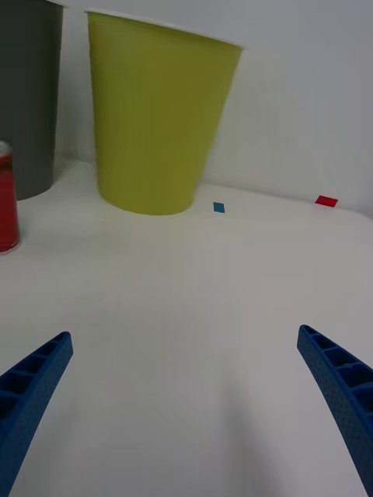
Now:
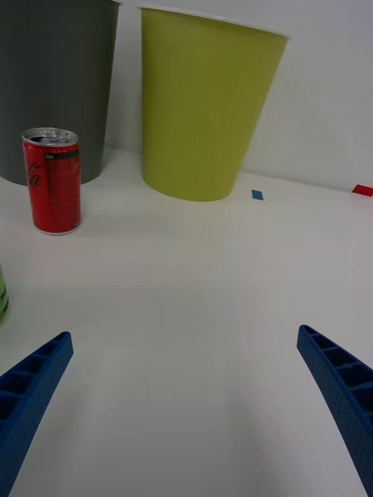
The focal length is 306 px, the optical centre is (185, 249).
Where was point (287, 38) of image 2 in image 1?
[241, 48]
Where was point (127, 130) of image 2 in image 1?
[84, 139]
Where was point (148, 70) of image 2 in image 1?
[98, 77]
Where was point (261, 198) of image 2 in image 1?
[223, 210]
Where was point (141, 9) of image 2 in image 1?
[88, 13]
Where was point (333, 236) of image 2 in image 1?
[295, 249]
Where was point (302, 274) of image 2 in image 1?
[261, 292]
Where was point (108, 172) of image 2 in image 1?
[61, 185]
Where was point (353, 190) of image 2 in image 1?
[317, 201]
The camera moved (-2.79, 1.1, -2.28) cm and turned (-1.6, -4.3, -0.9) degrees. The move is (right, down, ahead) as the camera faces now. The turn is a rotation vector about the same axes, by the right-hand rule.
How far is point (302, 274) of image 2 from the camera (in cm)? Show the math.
Match in image 1: (261, 292)
Lens distortion: small
Corrected for the turn = (261, 292) rotated by (1.6, 4.3, 0.9) degrees = (285, 286)
Shift in x = 285 - 302 = -17 px
Pixels from centre = 285 - 185 = 100 px
Depth = (focal length · move right - pixels from centre · move ahead) / shift = (306 · (-2.79) - 100 · (-2.28)) / (-17) = (-853.74 - (-228)) / (-17) = -625.74 / (-17) = 36.8 cm
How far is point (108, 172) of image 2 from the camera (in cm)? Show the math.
Match in image 1: (61, 185)
Lens distortion: small
Corrected for the turn = (61, 185) rotated by (1.6, 4.3, 0.9) degrees = (87, 176)
Shift in x = 87 - 108 = -21 px
Pixels from centre = 87 - 185 = -98 px
Depth = (focal length · move right - pixels from centre · move ahead) / shift = (306 · (-2.79) - (-98) · (-2.28)) / (-21) = (-853.74 - 223.44) / (-21) = -1077.18 / (-21) = 51.3 cm
